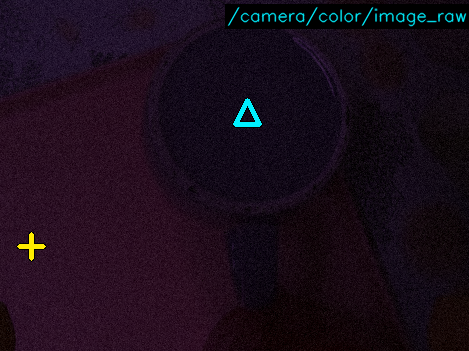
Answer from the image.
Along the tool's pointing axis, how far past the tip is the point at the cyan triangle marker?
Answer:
Approx. 7.3 cm.
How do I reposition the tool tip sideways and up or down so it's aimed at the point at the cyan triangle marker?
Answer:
1.1 cm to the right and 2.4 cm up.
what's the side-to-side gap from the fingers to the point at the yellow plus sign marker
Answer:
9.7 cm to the left.
